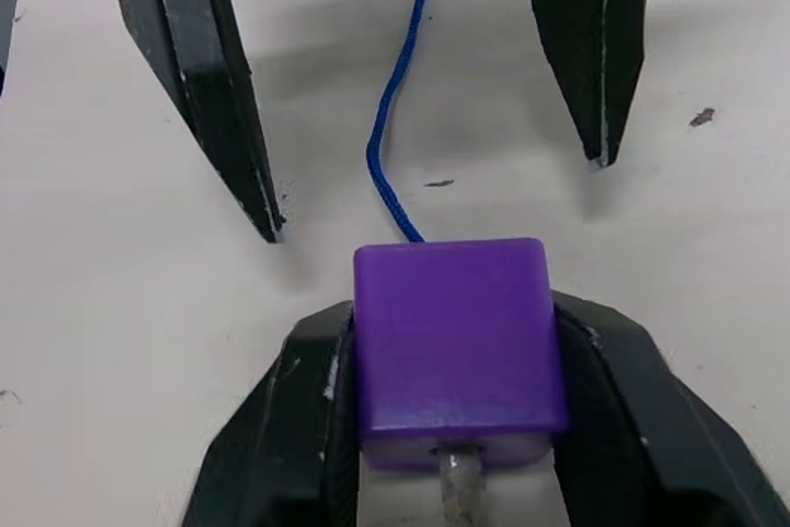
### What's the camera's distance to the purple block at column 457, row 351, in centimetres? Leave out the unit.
8.1

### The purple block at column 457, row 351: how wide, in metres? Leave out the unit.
0.028

